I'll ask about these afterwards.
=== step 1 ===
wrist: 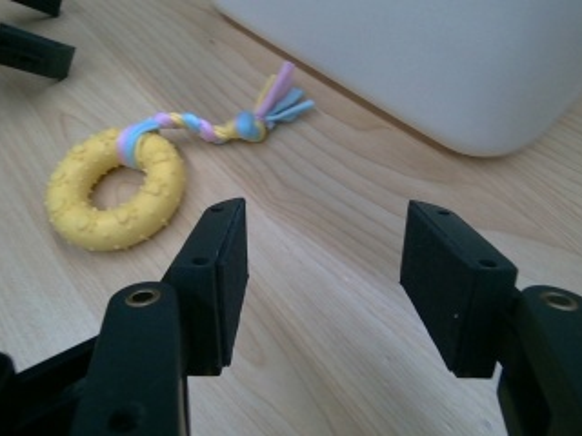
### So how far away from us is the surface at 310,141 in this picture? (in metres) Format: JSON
{"value_m": 0.218}

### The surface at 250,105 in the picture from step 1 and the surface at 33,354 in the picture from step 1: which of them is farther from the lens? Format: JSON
{"value": "surface at 250,105 in the picture from step 1"}

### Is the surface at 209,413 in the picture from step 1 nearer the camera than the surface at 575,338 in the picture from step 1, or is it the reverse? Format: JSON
{"value": "surface at 575,338 in the picture from step 1"}

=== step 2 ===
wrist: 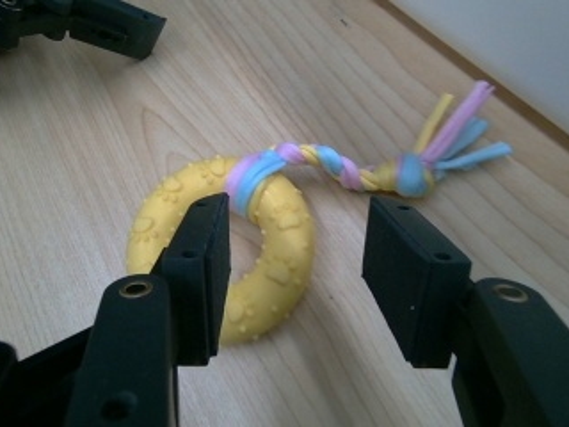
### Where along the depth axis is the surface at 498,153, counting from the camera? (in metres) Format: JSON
{"value_m": 0.147}

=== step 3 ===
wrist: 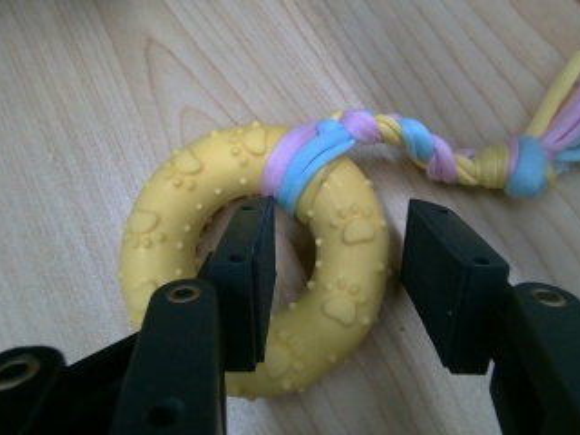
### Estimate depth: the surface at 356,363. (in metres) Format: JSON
{"value_m": 0.103}

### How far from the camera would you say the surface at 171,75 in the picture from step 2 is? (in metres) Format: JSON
{"value_m": 0.190}

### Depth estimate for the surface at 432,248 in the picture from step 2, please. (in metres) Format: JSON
{"value_m": 0.078}

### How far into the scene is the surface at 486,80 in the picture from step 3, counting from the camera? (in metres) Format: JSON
{"value_m": 0.120}

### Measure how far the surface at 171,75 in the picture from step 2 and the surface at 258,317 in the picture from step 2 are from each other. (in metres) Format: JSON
{"value_m": 0.132}

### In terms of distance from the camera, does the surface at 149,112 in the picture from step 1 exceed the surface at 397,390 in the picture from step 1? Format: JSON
{"value": true}

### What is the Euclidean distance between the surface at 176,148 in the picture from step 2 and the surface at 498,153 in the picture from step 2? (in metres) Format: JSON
{"value_m": 0.131}

